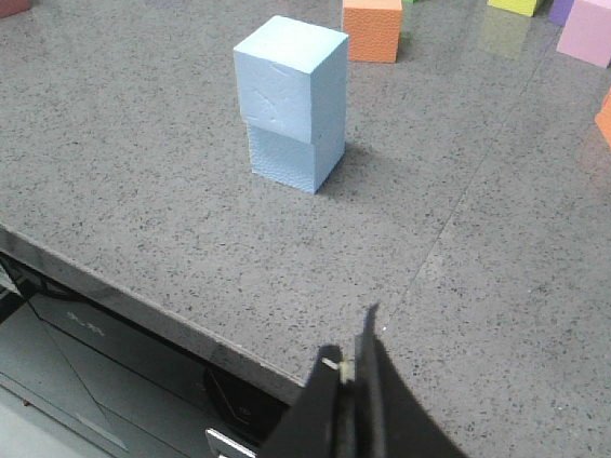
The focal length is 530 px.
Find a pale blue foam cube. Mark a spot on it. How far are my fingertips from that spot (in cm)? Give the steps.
Where the fingertips would meet: pixel (356, 383), depth ≈ 11.7 cm
Pale blue foam cube: pixel (292, 64), depth ≈ 35.3 cm
Forward = object depth - fingertip depth = 35.3 - 11.7 = 23.6 cm
Right of the fingertips ≈ -3.6 cm
Down from the fingertips ≈ -14.7 cm
Distance = √(forward² + right² + down²) = √(23.6² + (-3.6)² + (-14.7)²) = 28.0 cm
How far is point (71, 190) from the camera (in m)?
0.43
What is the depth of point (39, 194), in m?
0.42
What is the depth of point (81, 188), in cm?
43.2
